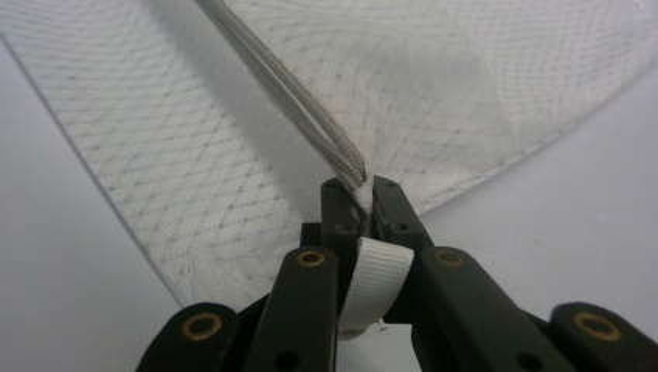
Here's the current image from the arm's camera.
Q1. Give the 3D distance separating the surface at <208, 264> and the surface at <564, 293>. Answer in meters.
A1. 0.130 meters

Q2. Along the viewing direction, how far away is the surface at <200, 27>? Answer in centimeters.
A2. 14.9 centimeters

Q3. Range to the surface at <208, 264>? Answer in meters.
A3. 0.097 meters

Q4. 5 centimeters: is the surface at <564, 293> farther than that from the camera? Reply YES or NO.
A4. YES

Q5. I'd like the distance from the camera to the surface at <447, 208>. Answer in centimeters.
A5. 13.1 centimeters

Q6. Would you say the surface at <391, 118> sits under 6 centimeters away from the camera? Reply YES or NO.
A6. NO

